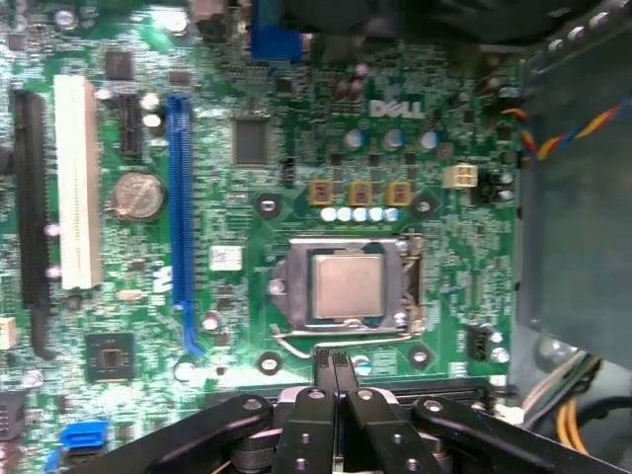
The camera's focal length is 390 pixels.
How much distance separates the camera from the spot at (417, 67)?
[A] 18.7 cm [B] 8.3 cm [C] 12.5 cm [D] 5.5 cm

[A] 18.7 cm

Say how far the green motherboard located at (228, 189) is from the cpu located at (346, 281).
[A] 6.9 cm [B] 13.2 cm [C] 3.6 cm [D] 25.2 cm

[A] 6.9 cm

What's the depth to the cpu located at (346, 281)?
[A] 36.4 cm [B] 9.3 cm [C] 4.7 cm [D] 18.4 cm

[D] 18.4 cm

What's the camera's distance to the spot at (275, 69)?
[A] 11.8 cm [B] 17.9 cm [C] 7.7 cm [D] 27.2 cm

[B] 17.9 cm

Estimate how far from the lens the spot at (440, 332) is.
[A] 10.5 cm [B] 5.6 cm [C] 37.2 cm [D] 19.8 cm

[D] 19.8 cm

